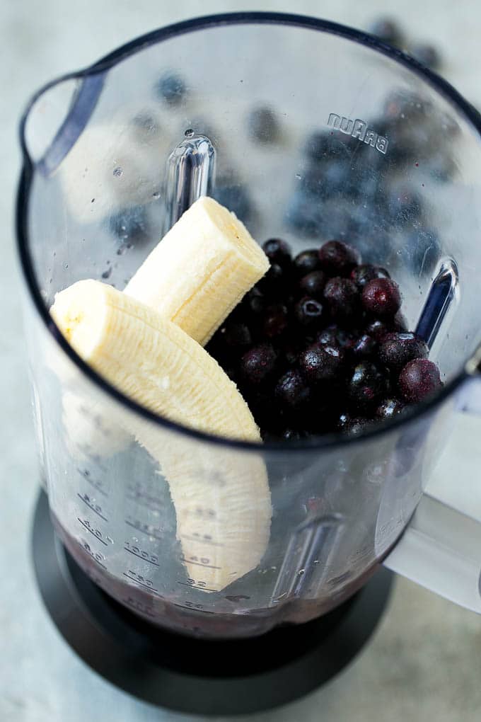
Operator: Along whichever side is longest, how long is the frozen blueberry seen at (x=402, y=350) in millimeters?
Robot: 17 mm
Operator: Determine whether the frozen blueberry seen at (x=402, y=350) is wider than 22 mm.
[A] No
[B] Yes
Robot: [A]
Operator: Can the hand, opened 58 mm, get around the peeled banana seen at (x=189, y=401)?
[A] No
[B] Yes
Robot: [B]
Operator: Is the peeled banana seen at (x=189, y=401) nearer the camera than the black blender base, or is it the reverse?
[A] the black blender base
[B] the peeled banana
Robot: [B]
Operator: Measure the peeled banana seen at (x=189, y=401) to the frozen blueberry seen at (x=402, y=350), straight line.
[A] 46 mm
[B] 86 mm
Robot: [B]
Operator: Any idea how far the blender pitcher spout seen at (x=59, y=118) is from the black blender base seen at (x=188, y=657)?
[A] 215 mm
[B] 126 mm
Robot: [A]
